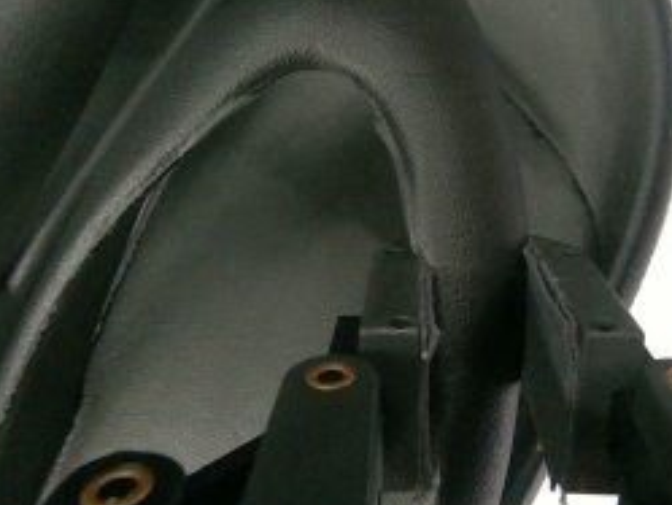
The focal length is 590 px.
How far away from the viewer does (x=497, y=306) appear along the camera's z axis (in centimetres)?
10.0

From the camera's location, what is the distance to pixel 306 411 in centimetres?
6.7

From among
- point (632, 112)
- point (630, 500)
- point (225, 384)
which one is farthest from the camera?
point (225, 384)

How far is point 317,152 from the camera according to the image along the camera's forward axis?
15.9 centimetres

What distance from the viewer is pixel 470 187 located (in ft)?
0.33

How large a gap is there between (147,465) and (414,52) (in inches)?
3.25

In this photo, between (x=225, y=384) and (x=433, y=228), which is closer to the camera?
(x=433, y=228)

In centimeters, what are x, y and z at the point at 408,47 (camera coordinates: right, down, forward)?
(1.4, -3.9, 11.0)

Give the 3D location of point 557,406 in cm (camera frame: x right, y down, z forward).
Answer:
(3.1, 2.2, 7.9)

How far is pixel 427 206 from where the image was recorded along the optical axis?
10.2cm

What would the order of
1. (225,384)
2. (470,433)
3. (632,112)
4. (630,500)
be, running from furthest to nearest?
(225,384)
(632,112)
(470,433)
(630,500)

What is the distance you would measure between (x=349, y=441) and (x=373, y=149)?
0.338ft

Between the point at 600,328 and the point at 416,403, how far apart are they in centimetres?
2.6

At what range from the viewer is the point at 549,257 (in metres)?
0.09

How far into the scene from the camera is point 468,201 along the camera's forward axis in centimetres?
10.0

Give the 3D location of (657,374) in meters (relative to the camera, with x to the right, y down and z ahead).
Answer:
(0.040, 0.015, 0.067)

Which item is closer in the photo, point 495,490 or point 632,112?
point 495,490

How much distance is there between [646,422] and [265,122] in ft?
0.42

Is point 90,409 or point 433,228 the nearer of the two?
point 433,228

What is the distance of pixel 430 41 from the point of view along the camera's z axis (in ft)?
0.36

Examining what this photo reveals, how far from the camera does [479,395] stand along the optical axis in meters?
0.10

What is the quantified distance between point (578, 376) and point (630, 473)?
1.4 cm
